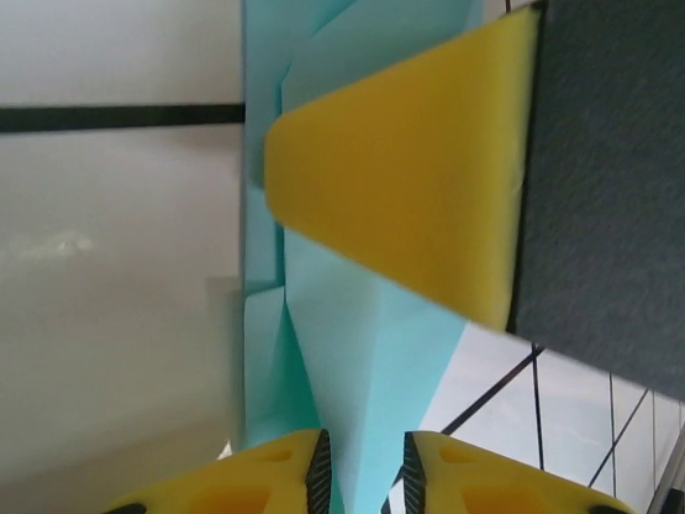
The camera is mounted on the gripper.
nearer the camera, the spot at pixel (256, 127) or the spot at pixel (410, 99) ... The spot at pixel (410, 99).
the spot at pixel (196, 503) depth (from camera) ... 6.8 cm.
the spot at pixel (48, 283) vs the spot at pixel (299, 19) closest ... The spot at pixel (48, 283).
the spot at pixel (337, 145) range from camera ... 6.5 cm.
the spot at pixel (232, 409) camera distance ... 9.9 cm.
